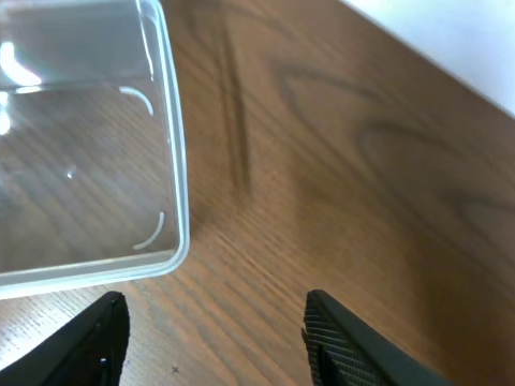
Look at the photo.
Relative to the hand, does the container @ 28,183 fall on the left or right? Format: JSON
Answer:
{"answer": "left"}
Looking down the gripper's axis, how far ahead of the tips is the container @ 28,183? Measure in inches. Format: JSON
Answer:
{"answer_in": 8.0}
